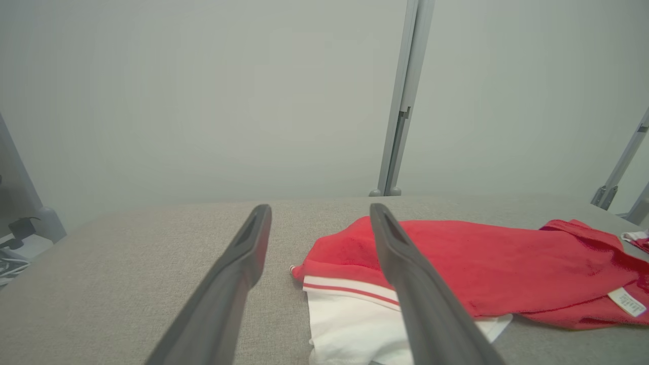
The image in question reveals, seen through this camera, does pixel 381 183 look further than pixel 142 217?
Yes

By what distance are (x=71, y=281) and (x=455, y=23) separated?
0.921 metres

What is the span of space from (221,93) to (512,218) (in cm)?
68.6

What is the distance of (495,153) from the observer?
2.749 ft

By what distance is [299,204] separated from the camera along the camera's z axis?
18.42 inches

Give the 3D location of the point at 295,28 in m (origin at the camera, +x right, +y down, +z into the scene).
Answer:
(-0.069, -0.391, 0.578)

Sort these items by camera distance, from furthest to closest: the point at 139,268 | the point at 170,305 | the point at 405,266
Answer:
the point at 139,268 → the point at 170,305 → the point at 405,266

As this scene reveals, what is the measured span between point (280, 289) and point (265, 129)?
1.630ft

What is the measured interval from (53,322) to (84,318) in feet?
0.099

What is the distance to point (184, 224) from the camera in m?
0.395

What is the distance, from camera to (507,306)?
0.242m

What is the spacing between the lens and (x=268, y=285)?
0.281 m

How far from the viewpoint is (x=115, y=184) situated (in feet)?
2.166

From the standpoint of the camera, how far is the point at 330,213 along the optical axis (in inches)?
17.24

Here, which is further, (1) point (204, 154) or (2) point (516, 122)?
(2) point (516, 122)

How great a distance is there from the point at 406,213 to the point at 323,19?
1.612ft

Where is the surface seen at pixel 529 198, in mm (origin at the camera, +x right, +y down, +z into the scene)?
(461, 11, 545)

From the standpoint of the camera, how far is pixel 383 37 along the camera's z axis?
0.622m

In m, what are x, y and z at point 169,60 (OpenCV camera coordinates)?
(-0.356, -0.307, 0.558)

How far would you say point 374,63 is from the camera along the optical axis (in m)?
0.646

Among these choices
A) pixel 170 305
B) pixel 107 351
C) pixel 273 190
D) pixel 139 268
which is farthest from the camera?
pixel 273 190

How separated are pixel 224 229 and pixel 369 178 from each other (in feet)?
1.744
